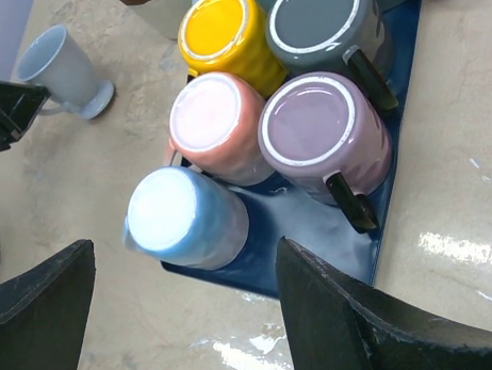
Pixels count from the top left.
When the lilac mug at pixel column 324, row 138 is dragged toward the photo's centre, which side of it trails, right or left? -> right
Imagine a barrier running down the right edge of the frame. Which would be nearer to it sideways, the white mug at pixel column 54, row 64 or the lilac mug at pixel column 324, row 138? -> the lilac mug
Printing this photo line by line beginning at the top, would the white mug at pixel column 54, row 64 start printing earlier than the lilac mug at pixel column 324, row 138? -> yes
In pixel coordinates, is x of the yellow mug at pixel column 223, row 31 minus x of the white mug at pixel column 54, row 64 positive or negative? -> positive
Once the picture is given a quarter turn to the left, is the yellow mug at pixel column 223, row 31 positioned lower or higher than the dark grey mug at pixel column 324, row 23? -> lower
